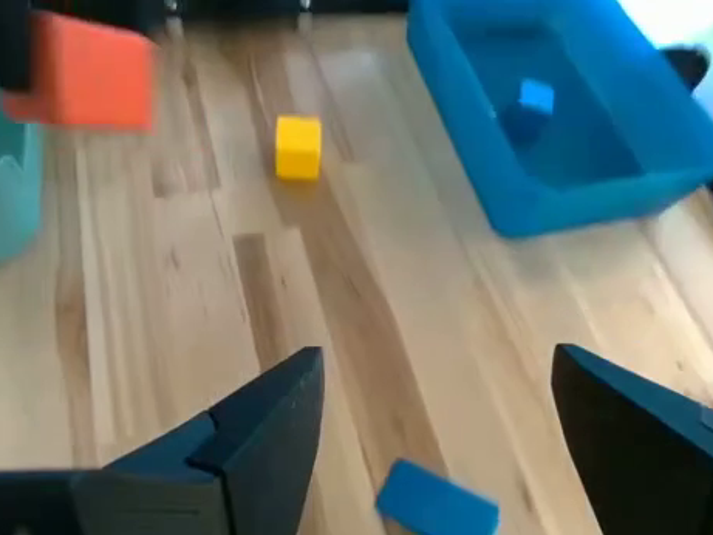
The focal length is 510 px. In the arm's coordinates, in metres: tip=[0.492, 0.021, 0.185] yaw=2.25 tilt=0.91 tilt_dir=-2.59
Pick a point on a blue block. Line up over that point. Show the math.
Blue block: at (436, 509)
Spot straight below the gripper: (358, 493)
Gap right in the picture ≈ 0.040 m
Gap up in the picture ≈ -0.008 m
Picture right, in the arm's axes = (cos(yaw), sin(yaw)) = (cos(2.25), sin(2.25)) = (-0.628, 0.778)
Picture up, in the arm's axes = (-sin(yaw), cos(yaw)) = (-0.778, -0.628)
Move = gap right × picture right + gap up × picture up = 0.040 × (-0.628, 0.778) + (-0.008) × (-0.778, -0.628) = (-0.019, 0.036) m
New position = tip + move = (0.492, 0.021) + (-0.019, 0.036) = (0.473, 0.057) m
Distance to move = √((-0.019)² + 0.036²) = 0.041 m
Already lined up (within 0.02 m)? 0.041 ≥ 0.02, so no
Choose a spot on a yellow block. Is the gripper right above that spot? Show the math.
Yellow block: at (299, 129)
Spot straight below the gripper: (358, 493)
Gap right in the picture ≈ -0.053 m
Gap up in the picture ≈ 0.225 m
Picture right, in the arm's axes = (cos(yaw), sin(yaw)) = (cos(2.25), sin(2.25)) = (-0.628, 0.778)
Picture up, in the arm's axes = (-sin(yaw), cos(yaw)) = (-0.778, -0.628)
Move = gap right × picture right + gap up × picture up = -0.053 × (-0.628, 0.778) + 0.225 × (-0.778, -0.628) = (-0.142, -0.183) m
New position = tip + move = (0.492, 0.021) + (-0.142, -0.183) = (0.350, -0.162) m
Distance to move = √((-0.142)² + (-0.183)²) = 0.232 m
Lined up (within 0.02 m)? 0.232 ≥ 0.02, so no
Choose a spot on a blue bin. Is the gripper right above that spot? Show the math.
Blue bin: at (631, 146)
Spot straight below the gripper: (358, 493)
Gap right in the picture ≈ 0.231 m
Gap up in the picture ≈ 0.291 m
Picture right, in the arm's axes = (cos(yaw), sin(yaw)) = (cos(2.25), sin(2.25)) = (-0.628, 0.778)
Picture up, in the arm's axes = (-sin(yaw), cos(yaw)) = (-0.778, -0.628)
Move = gap right × picture right + gap up × picture up = 0.231 × (-0.628, 0.778) + 0.291 × (-0.778, -0.628) = (-0.371, -0.003) m
New position = tip + move = (0.492, 0.021) + (-0.371, -0.003) = (0.121, 0.018) m
Distance to move = √((-0.371)² + (-0.003)²) = 0.371 m
Lined up (within 0.02 m)? 0.371 ≥ 0.02, so no
